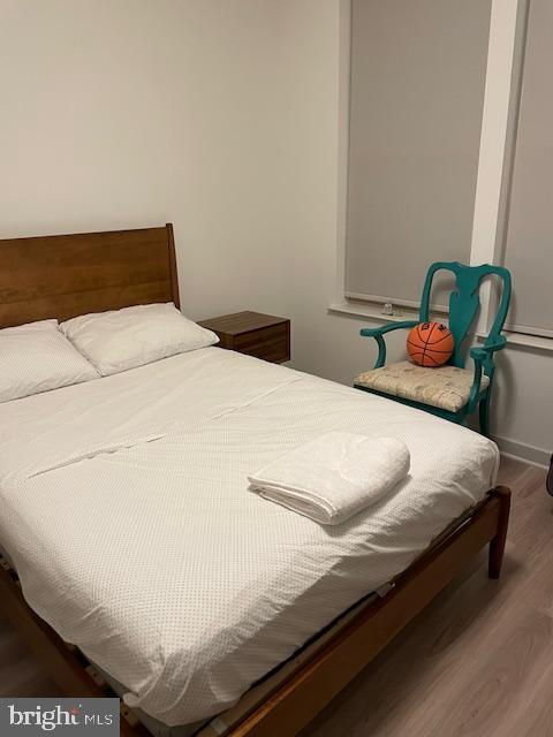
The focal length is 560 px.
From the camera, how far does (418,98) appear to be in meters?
2.93

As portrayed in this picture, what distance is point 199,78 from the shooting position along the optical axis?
3.09 meters

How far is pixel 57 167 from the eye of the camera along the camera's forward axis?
2660 millimetres

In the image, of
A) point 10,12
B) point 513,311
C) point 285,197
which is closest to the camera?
point 10,12

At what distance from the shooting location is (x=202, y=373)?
2.50 m

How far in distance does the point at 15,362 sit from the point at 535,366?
93.7 inches

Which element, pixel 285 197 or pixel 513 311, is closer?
pixel 513 311

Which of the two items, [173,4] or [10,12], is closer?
[10,12]

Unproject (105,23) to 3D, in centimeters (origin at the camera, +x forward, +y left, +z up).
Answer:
(267, 82, 165)

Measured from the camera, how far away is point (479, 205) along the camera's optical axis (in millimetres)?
2773

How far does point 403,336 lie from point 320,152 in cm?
123

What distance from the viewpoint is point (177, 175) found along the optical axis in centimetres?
313

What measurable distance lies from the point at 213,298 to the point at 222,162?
81cm

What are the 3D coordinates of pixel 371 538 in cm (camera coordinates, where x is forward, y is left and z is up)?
(143, -24, -43)

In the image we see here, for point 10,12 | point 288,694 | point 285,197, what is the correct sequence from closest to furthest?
point 288,694, point 10,12, point 285,197

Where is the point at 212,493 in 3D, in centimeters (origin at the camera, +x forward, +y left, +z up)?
(154, 18, -34)

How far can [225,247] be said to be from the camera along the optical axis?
3.46 meters

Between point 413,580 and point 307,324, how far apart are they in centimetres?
236

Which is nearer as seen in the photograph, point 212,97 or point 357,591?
point 357,591

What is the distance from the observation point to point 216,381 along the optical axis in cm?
241

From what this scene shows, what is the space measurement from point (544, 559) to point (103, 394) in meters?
1.87

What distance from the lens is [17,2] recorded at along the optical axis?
94.1 inches

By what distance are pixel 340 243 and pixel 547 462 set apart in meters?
1.72
